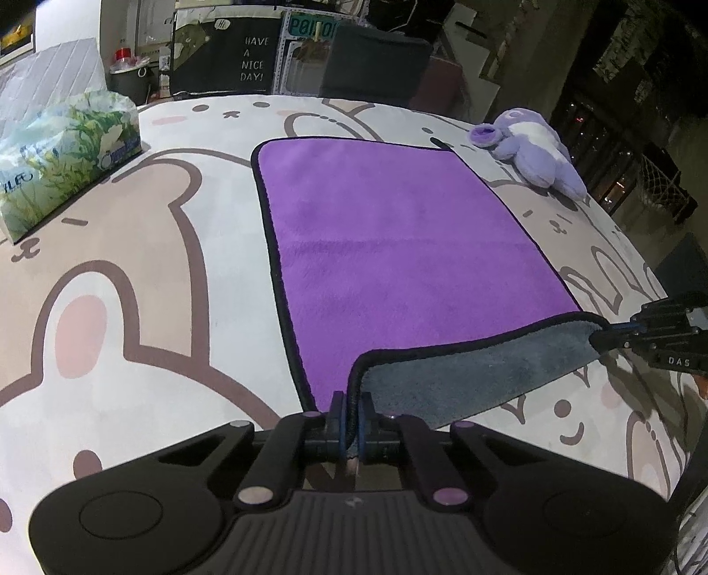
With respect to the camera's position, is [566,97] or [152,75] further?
[566,97]

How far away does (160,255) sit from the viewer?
0.208m

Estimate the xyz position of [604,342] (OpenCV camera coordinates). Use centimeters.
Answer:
(23.0, 1.7, 23.8)

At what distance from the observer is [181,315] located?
188 millimetres

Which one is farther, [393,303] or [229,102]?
[229,102]

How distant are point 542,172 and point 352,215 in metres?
0.356

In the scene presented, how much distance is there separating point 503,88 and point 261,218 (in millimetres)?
3105

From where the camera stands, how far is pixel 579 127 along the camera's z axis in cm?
199.6

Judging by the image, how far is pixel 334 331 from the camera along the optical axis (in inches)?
7.94

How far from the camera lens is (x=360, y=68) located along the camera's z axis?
0.886 m

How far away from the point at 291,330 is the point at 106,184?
0.827 ft

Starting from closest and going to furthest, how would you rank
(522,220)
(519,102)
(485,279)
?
(485,279), (522,220), (519,102)

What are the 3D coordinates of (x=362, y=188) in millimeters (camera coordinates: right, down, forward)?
(9, -130, 300)

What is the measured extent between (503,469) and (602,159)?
122.34 inches

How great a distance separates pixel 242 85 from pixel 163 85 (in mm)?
507

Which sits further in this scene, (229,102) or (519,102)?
(519,102)

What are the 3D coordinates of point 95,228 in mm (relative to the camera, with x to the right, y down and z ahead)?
(-215, -80, 206)

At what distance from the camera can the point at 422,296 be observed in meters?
0.238

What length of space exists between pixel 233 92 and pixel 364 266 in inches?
78.23

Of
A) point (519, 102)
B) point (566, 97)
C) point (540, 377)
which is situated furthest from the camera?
point (519, 102)

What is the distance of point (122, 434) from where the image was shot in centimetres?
13.9

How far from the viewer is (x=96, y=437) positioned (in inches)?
5.22

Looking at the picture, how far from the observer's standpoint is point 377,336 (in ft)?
0.681
